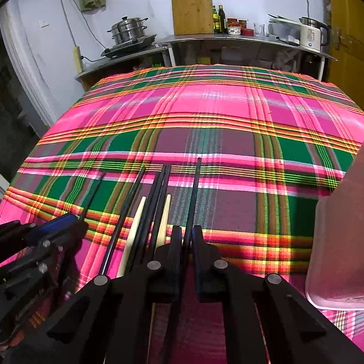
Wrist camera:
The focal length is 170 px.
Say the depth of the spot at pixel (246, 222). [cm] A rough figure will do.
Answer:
12 centimetres.
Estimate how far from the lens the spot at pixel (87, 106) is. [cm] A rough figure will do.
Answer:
33 centimetres.
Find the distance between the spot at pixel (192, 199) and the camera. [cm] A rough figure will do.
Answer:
14 centimetres.
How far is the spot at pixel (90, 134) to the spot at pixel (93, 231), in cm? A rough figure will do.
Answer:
17 centimetres.
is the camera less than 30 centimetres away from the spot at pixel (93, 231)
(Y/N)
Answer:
Y.
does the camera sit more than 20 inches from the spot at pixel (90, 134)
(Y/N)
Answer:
N.
